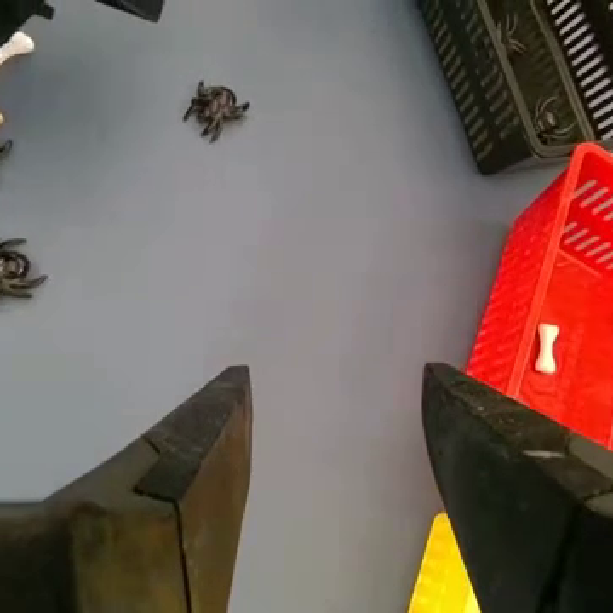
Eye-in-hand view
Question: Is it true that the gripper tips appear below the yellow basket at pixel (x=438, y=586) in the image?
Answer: No.

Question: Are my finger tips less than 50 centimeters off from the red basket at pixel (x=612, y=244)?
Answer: yes

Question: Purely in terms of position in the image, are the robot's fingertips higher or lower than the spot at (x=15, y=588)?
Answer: The robot's fingertips are higher in the image.

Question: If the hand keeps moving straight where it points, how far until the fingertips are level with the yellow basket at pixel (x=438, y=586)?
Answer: 2.5 inches from the fingertips.

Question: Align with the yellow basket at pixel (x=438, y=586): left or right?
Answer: Right, as far as I can tell.

